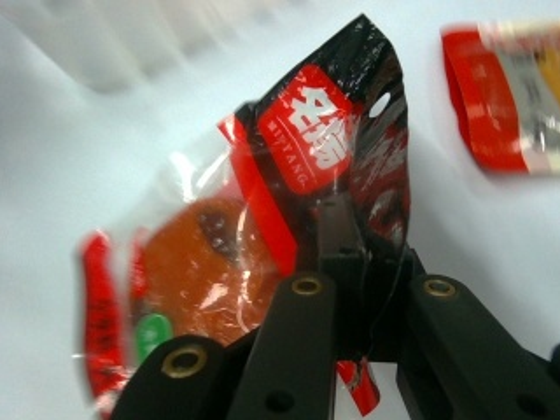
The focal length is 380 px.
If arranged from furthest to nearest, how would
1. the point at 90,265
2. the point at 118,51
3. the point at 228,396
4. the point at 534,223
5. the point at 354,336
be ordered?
the point at 118,51, the point at 90,265, the point at 534,223, the point at 354,336, the point at 228,396

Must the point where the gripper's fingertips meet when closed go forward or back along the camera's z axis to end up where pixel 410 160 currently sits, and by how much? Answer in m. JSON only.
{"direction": "forward", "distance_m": 0.059}

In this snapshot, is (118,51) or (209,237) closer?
(209,237)

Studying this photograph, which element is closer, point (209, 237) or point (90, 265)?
point (209, 237)

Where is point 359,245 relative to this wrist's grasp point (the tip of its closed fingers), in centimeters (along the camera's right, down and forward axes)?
(-0.1, 0.1, -3.0)

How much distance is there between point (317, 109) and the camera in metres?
0.10

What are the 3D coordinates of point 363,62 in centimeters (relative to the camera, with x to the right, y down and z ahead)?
(2.2, -4.0, 10.0)

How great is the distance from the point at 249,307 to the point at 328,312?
0.130 feet

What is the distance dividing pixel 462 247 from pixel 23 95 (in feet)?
0.82

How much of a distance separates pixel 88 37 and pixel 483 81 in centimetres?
18.4

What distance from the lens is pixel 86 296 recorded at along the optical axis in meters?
0.16

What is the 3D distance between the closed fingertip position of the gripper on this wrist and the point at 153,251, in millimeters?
63

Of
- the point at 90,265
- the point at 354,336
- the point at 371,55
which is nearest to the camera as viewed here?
the point at 354,336

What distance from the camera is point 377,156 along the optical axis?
9.5 cm

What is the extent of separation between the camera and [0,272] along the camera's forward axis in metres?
0.18

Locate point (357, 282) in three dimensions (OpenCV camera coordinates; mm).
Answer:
(16, 15, 78)

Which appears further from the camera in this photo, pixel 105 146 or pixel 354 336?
pixel 105 146

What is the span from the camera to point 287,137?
10.8cm

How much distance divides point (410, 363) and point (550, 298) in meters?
0.10

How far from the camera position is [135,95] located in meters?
0.22

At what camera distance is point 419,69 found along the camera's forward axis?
0.634 feet

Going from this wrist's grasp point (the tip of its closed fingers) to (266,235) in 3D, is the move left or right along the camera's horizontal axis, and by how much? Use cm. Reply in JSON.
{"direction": "left", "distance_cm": 2.2}

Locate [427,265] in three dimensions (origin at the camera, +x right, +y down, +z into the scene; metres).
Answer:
(0.059, 0.022, 0.147)

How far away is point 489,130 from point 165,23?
166 mm

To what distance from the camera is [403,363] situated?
0.250ft

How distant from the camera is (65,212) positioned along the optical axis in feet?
0.62

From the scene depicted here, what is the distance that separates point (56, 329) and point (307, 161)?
13.0cm
